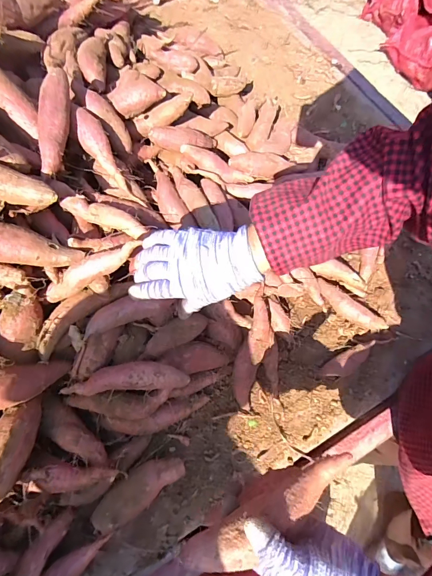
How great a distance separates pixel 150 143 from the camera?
0.63 metres

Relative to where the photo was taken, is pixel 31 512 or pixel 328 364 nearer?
pixel 31 512

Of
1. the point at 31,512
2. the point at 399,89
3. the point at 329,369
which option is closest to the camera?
the point at 31,512

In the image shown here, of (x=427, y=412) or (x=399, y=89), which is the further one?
(x=399, y=89)

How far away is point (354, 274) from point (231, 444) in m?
0.38

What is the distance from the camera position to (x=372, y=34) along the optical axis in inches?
87.86

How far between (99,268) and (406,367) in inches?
22.07

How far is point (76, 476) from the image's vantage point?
1.603 feet

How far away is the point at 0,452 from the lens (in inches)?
17.71

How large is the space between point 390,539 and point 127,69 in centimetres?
137.3

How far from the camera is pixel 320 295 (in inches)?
25.67

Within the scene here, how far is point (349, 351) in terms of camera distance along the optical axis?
23.87 inches

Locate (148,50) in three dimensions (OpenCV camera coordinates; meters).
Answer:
(-0.151, -0.535, 0.778)

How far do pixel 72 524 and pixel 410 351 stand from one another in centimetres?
63.3

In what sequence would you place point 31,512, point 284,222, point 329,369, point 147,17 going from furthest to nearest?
point 147,17 → point 329,369 → point 31,512 → point 284,222

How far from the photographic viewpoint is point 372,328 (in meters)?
0.64

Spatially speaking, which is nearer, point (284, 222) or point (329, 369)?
point (284, 222)

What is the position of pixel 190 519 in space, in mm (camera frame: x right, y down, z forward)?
(-40, 361, 538)

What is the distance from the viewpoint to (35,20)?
61.5 cm

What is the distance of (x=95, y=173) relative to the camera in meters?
0.55

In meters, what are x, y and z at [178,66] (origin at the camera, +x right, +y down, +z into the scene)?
(-0.081, -0.482, 0.749)

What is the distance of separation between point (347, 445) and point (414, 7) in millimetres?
2483

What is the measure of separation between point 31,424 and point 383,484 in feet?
3.86
